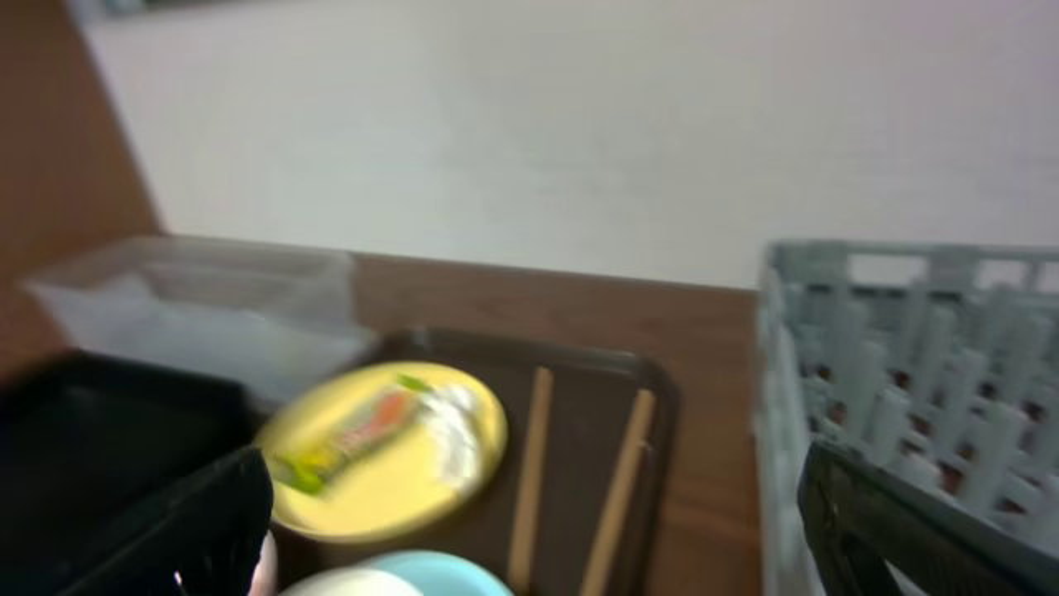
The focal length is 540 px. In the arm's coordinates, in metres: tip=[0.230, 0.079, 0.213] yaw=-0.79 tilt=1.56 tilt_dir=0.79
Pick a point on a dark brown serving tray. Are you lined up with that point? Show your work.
Dark brown serving tray: at (601, 378)
Where the gripper would land if it went straight down: below the picture
Gap right in the picture ≈ 0.041 m
Gap up in the picture ≈ 0.330 m
Picture right, in the arm's axes = (cos(yaw), sin(yaw)) = (cos(-0.79), sin(-0.79)) = (0.704, -0.710)
Picture up, in the arm's axes = (-sin(yaw), cos(yaw)) = (0.710, 0.704)
Move = gap right × picture right + gap up × picture up = 0.041 × (0.704, -0.710) + 0.330 × (0.710, 0.704) = (0.263, 0.203) m
Target = tip + move = (0.230, 0.079) + (0.263, 0.203) = (0.493, 0.282) m
Distance to move = √(0.263² + 0.203²) = 0.332 m
Lined up (within 0.02 m)? 0.332 ≥ 0.02, so no
